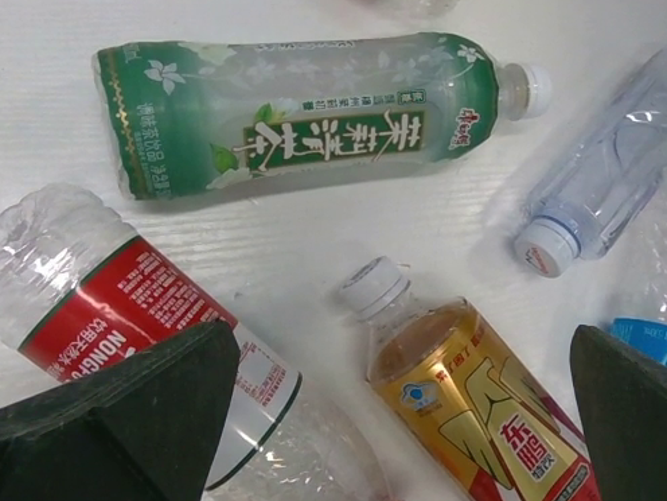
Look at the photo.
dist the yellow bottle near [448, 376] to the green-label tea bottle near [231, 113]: 14.4 centimeters
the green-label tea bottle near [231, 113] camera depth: 23.2 centimeters
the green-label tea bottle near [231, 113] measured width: 5.4 centimeters
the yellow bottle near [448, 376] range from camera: 26.2 centimeters
